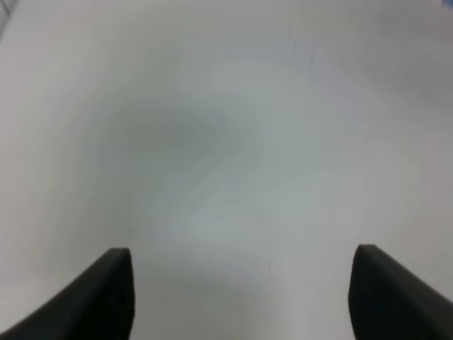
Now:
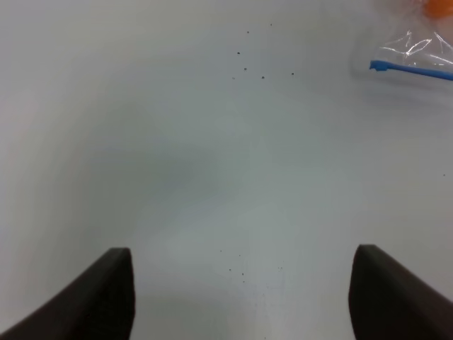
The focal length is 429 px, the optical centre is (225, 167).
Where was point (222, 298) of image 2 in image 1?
[247, 280]
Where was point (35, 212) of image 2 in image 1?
[68, 170]
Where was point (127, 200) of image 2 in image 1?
[160, 169]
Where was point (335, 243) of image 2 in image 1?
[368, 240]
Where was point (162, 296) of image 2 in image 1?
[187, 270]
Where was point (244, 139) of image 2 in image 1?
[285, 120]
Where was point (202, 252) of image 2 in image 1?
[231, 232]
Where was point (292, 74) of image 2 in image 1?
[343, 56]
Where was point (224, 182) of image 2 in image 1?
[260, 163]
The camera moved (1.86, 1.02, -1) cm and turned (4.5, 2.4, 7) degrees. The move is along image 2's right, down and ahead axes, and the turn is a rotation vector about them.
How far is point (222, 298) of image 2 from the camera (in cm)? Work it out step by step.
Match in image 1: (247, 280)
Lens distortion: small
Without the rotation = (247, 280) rotated by (-4.5, -2.4, -7) degrees = (245, 314)
Disparity in x = 245 - 222 = 23 px
Pixels from centre = 245 - 225 = 20 px
Depth = (focal length * move right - pixels from centre * move ahead) / disparity = (429 * 1.86 - 20 * (-1)) / 23 = (797.94 - (-20)) / 23 = 817.94 / 23 = 35.6 cm
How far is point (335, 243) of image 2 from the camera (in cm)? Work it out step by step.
Match in image 1: (368, 240)
Lens distortion: small
Without the rotation = (368, 240) rotated by (-4.5, -2.4, -7) degrees = (360, 257)
Disparity in x = 360 - 335 = 25 px
Pixels from centre = 360 - 225 = 135 px
Depth = (focal length * move right - pixels from centre * move ahead) / disparity = (429 * 1.86 - 135 * (-1)) / 25 = (797.94 - (-135)) / 25 = 932.94 / 25 = 37.3 cm
